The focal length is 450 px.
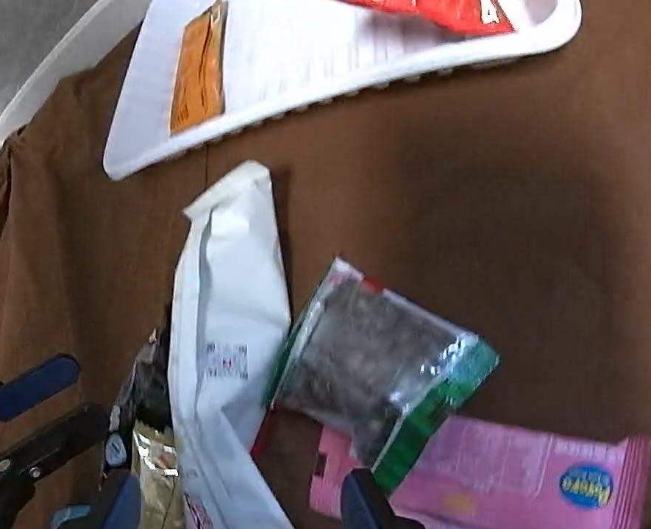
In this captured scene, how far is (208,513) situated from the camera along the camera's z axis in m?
0.151

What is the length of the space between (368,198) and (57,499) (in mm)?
306

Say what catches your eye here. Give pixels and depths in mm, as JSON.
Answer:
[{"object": "white pouch", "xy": [230, 368], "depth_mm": 165}, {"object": "green-edged bag", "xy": [377, 368], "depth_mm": 146}, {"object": "pink packet", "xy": [517, 501], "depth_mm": 115}]

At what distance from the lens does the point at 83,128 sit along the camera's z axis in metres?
0.372

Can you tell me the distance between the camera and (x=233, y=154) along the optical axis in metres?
0.242

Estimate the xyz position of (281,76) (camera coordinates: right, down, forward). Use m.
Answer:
(-0.020, -0.106, 0.237)

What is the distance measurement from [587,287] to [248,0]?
0.924 feet

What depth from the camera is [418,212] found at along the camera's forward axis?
0.570 feet

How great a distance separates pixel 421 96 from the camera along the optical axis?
0.612 feet

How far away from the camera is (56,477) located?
269mm

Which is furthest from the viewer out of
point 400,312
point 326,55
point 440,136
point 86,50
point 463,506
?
point 86,50

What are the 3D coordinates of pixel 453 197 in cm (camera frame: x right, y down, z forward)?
(4.9, -2.7, 16.7)

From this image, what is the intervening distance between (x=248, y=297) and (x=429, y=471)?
0.097 meters

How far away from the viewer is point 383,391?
0.463ft

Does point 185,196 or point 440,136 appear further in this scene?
point 185,196

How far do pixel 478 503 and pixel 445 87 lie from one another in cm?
16.0

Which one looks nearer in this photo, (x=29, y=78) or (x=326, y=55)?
(x=326, y=55)

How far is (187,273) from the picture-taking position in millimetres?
170
